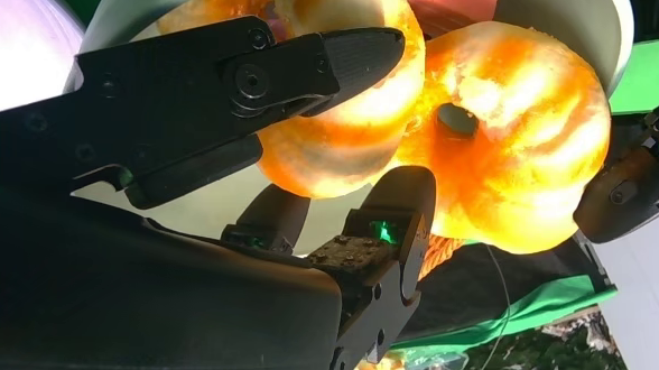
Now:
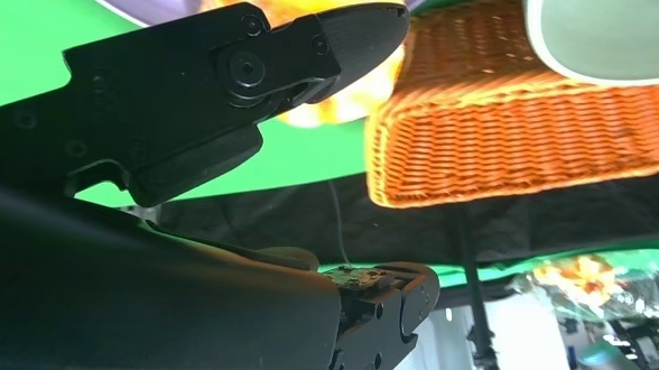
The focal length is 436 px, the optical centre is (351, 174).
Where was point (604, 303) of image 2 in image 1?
out of view
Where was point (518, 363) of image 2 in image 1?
out of view
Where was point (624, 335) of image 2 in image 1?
out of view
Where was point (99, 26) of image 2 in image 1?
out of view
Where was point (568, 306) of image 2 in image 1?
out of view
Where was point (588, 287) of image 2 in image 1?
out of view
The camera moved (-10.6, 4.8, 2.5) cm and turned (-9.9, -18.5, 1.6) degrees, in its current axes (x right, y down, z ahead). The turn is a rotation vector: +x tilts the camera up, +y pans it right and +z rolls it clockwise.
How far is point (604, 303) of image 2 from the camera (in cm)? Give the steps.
Same point in image 1: out of view, so can't triangulate
Depth by eye: about 84.4 cm
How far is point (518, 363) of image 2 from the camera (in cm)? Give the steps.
Same point in image 1: out of view, so can't triangulate
Depth by eye: about 179.2 cm
